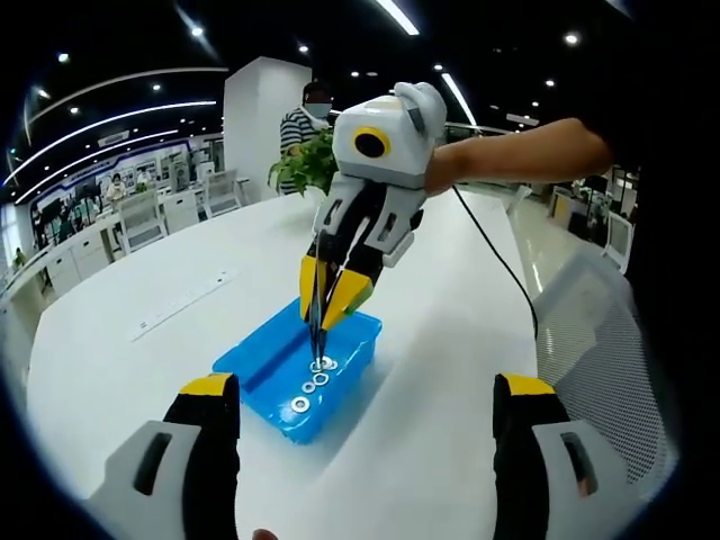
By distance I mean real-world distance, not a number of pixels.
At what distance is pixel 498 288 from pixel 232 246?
68.8cm

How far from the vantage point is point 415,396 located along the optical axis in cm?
23.7

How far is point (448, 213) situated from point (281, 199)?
2.777 ft

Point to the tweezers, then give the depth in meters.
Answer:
(316, 326), 0.169 meters

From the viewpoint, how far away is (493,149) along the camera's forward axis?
8.18 inches

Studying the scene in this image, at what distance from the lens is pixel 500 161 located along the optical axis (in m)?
0.210

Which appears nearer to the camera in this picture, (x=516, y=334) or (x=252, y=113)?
(x=516, y=334)

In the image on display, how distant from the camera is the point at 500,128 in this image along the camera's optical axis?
14.061 feet

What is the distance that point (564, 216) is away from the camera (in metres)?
3.724

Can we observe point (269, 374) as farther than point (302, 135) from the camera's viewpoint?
No

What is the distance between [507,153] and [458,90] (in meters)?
5.055

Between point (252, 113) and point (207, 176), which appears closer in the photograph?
point (207, 176)

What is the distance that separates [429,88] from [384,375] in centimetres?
29.4

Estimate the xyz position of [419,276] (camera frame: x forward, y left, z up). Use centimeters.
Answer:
(48.1, -11.0, -1.0)

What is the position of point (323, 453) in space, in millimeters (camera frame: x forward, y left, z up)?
(174, 40, -173)

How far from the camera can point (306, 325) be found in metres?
0.329

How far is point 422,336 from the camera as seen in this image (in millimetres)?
326

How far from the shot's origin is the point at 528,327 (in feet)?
1.077
